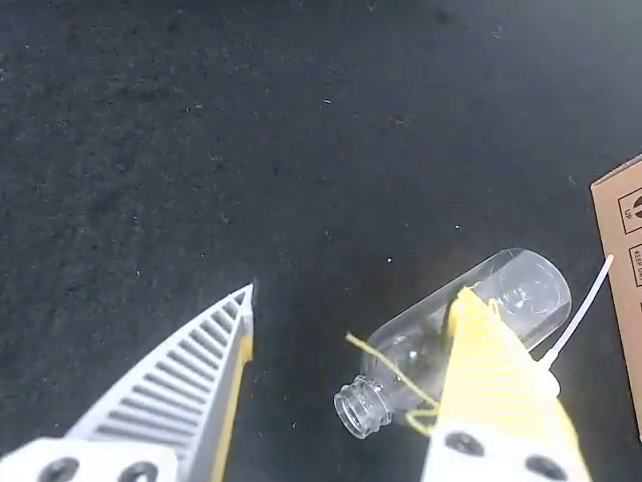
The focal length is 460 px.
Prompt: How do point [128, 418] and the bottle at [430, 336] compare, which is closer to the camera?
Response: Point [128, 418], by the look of it.

